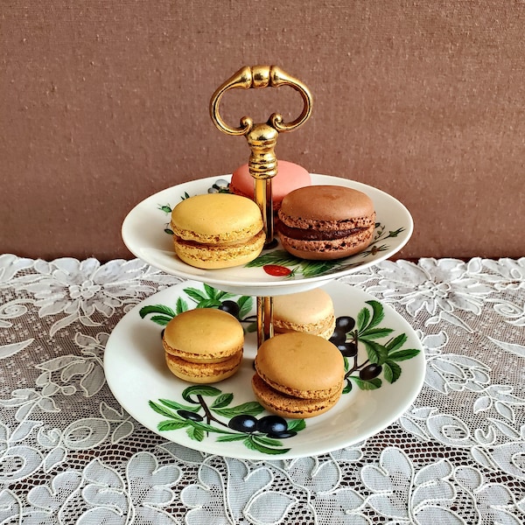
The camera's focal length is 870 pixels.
What distance is there between the chocolate macaron at (325, 222) and the yellow macaron at (217, 230)? [millimetres] Just the number.
55
I want to know how far the macaron shell at (326, 207) is from the camera. [millimetres] Just the number.
432
What's the z-distance of the upper tier plate at (271, 261) from the camera? [millimetres] Just the number.
447
